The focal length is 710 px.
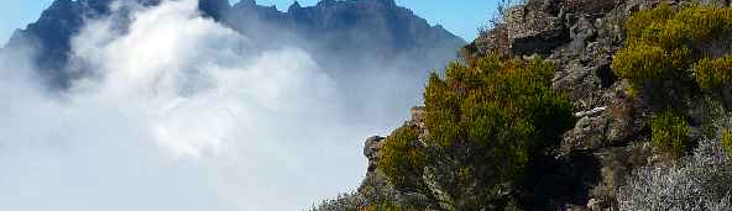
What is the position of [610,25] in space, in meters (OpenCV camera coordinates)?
(7.50, -2.48, 22.41)

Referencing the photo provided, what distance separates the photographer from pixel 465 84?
1654 centimetres

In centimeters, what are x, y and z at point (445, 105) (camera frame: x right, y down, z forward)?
(173, 0, 1546)

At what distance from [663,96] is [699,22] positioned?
6.36 feet

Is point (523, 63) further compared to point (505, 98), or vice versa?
point (523, 63)

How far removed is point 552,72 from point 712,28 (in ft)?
12.0

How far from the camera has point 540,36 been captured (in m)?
24.1

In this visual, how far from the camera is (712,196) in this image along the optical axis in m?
12.3

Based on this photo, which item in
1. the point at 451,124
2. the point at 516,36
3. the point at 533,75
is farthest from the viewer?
the point at 516,36

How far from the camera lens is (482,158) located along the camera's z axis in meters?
14.7

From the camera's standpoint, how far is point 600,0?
24.9 metres

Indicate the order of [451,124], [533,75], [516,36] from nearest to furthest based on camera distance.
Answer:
[451,124]
[533,75]
[516,36]

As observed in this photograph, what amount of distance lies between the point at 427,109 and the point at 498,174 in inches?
83.3

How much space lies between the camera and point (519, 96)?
50.6 ft

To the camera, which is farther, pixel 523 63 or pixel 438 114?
pixel 523 63

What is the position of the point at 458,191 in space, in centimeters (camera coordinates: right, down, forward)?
(191, 178, 1494)

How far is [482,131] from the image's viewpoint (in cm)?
1417

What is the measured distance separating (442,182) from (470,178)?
2.02 ft

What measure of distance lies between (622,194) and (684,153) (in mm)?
1939

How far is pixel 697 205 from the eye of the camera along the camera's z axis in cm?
1188

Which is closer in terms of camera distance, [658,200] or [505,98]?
[658,200]

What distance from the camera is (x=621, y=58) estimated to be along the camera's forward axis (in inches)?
623

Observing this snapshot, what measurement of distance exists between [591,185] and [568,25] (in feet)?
35.0
